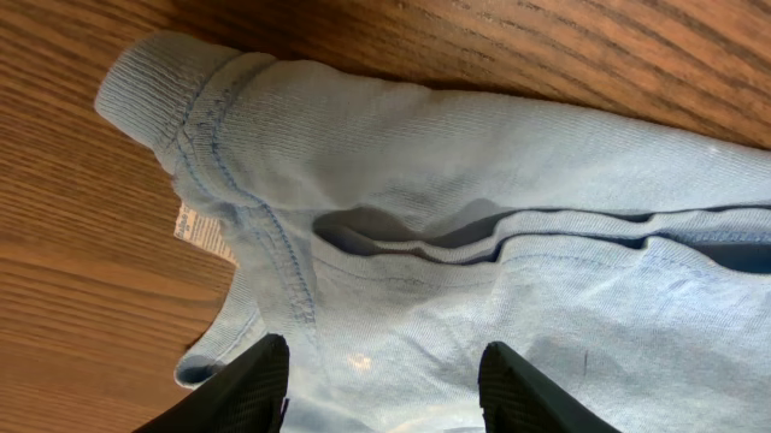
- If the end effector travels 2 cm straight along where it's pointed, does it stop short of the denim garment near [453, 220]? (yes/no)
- Yes.
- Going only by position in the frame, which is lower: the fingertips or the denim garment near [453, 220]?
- The fingertips.
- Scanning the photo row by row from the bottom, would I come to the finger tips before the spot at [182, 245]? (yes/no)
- Yes.
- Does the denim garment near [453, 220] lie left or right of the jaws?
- Right.
